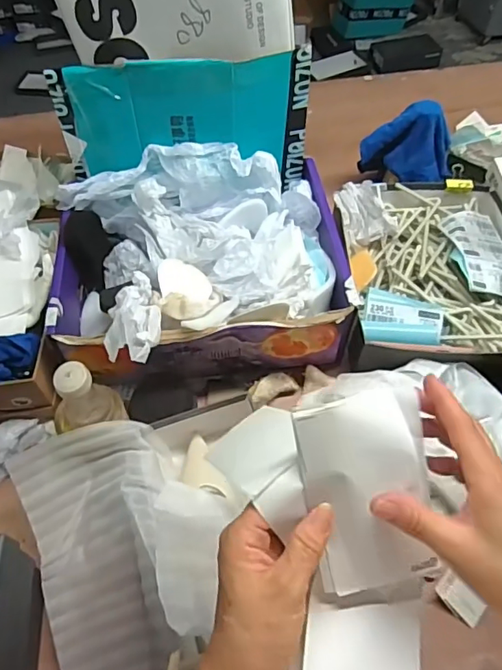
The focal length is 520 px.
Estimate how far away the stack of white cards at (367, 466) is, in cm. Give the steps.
Endpoints: (355, 391), (384, 588)
Actual size ~ 13.4 cm
Size in the image = sqrt((384 - 355)**2 + (588 - 391)**2) = 199 px
Distance from the camera = focal length * actual size / size in the image = 520 * 13.4 / 199 = 35.0 cm
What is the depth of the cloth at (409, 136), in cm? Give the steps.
Endpoints: (359, 143), (450, 142)
Actual size ~ 15.1 cm
Size in the image = sqrt((450 - 359)**2 + (143 - 142)**2) = 91 px
Distance from the camera = focal length * actual size / size in the image = 520 * 15.1 / 91 = 86.3 cm
